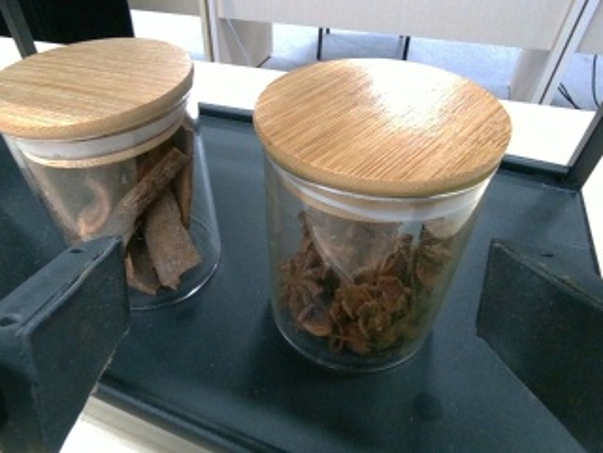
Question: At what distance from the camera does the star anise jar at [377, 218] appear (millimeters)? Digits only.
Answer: 101

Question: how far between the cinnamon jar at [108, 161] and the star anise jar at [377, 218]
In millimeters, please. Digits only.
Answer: 80

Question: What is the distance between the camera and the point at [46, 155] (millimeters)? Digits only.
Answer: 113

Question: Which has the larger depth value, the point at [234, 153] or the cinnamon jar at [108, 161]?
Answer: point at [234, 153]

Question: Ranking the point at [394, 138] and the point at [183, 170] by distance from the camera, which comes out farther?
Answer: point at [183, 170]

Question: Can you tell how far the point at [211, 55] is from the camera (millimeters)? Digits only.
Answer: 1630

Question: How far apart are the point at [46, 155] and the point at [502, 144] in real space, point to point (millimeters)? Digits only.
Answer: 123

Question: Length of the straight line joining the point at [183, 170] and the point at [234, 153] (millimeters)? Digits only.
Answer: 111

